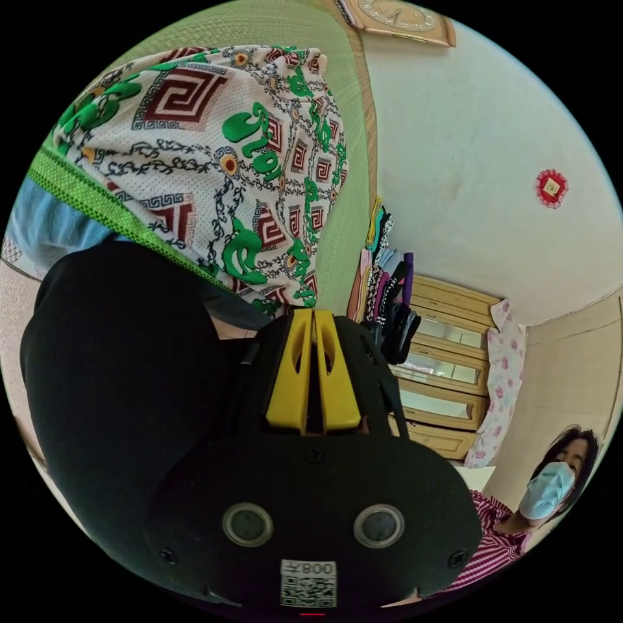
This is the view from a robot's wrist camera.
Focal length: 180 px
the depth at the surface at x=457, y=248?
53.1 inches
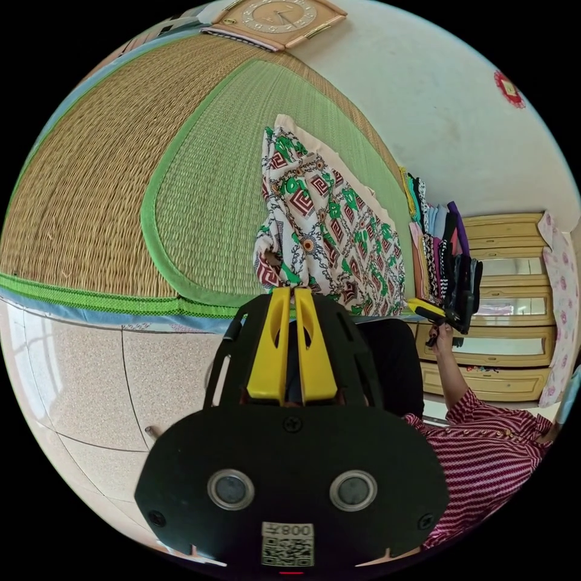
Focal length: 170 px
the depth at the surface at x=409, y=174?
37.9 inches
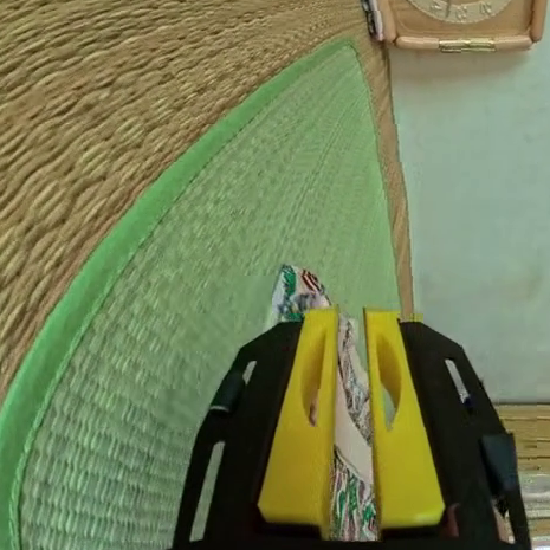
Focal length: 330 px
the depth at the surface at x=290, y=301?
11.7 inches
